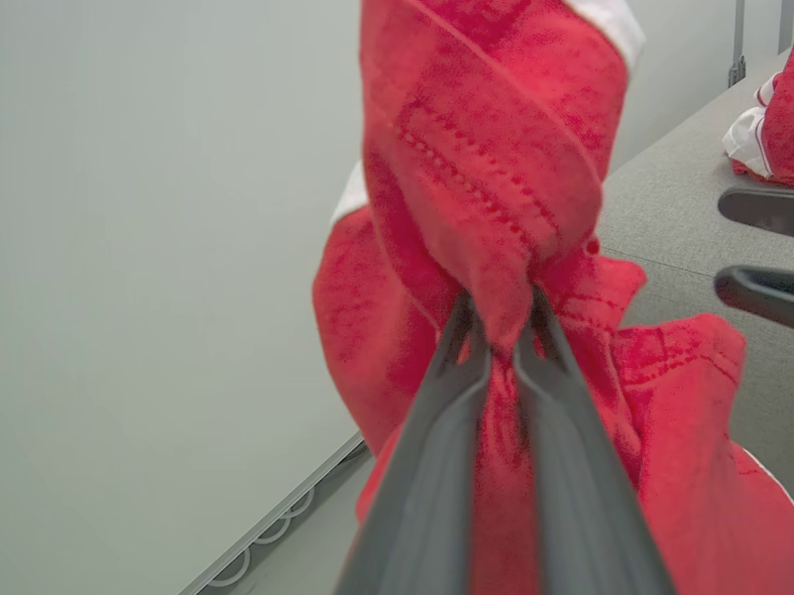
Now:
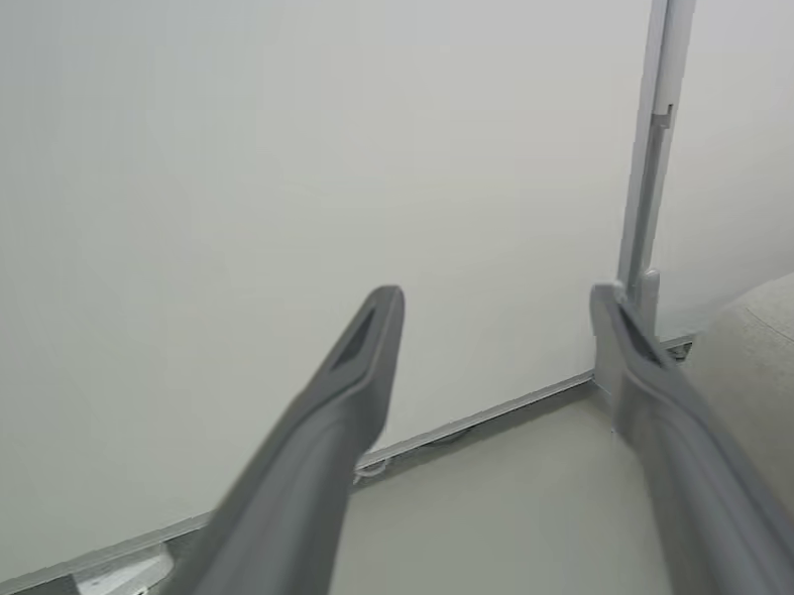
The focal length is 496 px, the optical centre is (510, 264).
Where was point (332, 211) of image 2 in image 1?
[124, 289]
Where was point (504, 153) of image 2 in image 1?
[291, 162]
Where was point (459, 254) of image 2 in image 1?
[288, 276]
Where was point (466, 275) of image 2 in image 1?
[305, 293]
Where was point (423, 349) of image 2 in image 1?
[292, 379]
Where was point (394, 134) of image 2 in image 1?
[158, 187]
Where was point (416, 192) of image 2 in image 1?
[210, 235]
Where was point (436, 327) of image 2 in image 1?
[296, 353]
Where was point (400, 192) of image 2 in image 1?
[192, 241]
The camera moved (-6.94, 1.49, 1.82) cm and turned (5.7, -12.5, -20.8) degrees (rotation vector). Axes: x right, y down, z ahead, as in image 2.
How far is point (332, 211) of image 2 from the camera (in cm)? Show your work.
In image 1: (124, 289)
Lens distortion: too large to triangulate
Depth by eye ≈ 51.7 cm
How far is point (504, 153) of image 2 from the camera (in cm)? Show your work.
In image 1: (291, 162)
Lens distortion: small
Without the rotation = (291, 162) rotated by (-5.7, 12.5, 20.8) degrees = (449, 170)
Parallax in x = 449 − 504 = -55 px
Pixels from centre = 449 − 510 = -61 px
Depth = (focal length × move right − pixels from centre × move ahead) / parallax = (496 × (-6.94) − (-61) × 1.82) / (-55) = (-3442.24 − (-111.02)) / (-55) = -3331.22 / (-55) = 60.6 cm
